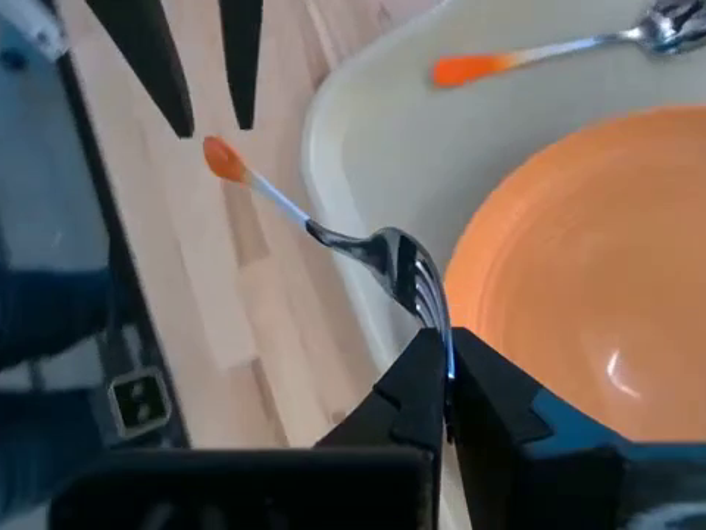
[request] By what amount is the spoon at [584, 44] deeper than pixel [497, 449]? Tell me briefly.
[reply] That's about 20.0 centimeters.
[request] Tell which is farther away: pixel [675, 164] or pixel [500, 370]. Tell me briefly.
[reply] Pixel [675, 164].
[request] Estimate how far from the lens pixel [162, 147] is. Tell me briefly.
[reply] Roughly 41.0 centimeters.
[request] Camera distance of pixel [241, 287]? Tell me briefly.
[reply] 38.1 centimeters or so.
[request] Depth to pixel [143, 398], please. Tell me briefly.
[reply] Somewhere near 39.0 centimeters.
